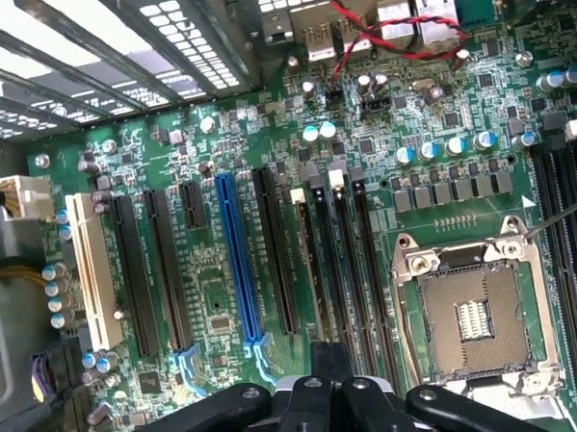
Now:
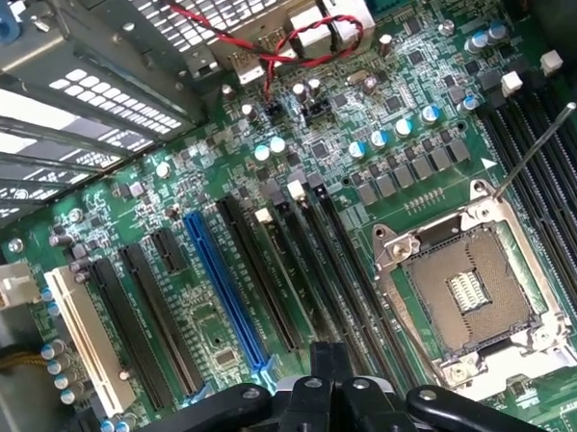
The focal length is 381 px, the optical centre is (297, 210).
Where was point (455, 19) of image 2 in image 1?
[534, 53]
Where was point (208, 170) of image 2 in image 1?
[251, 137]
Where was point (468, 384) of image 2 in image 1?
hidden
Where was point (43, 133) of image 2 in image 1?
[111, 55]
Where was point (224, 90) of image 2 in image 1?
[290, 62]
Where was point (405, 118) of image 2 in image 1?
[459, 137]
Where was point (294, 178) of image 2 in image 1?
[336, 167]
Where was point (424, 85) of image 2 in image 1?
[486, 109]
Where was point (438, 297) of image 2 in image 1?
[443, 319]
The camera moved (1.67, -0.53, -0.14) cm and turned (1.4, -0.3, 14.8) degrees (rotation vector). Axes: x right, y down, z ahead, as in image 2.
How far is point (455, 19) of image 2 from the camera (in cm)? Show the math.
Same point in image 1: (534, 53)
Lens distortion: small
Without the rotation = (534, 53) rotated by (-1.4, 0.3, -14.8) degrees = (488, 8)
Parallax in x = 488 - 455 = 33 px
Pixels from centre = 488 - 297 = 191 px
Depth = (focal length × move right - pixels from centre × move ahead) / parallax = (381 × 1.67 - 191 × (-0.14)) / 33 = (636.27 - (-26.74)) / 33 = 663.01 / 33 = 20.1 cm
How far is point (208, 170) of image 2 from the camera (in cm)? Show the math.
Same point in image 1: (251, 137)
Lens distortion: small
Without the rotation = (251, 137) rotated by (-1.4, 0.3, -14.8) degrees = (237, 160)
Parallax in x = 237 - 208 = 29 px
Pixels from centre = 237 - 297 = -60 px
Depth = (focal length × move right - pixels from centre × move ahead) / parallax = (381 × 1.67 - (-60) × (-0.14)) / 29 = (636.27 - 8.4) / 29 = 627.87 / 29 = 21.7 cm
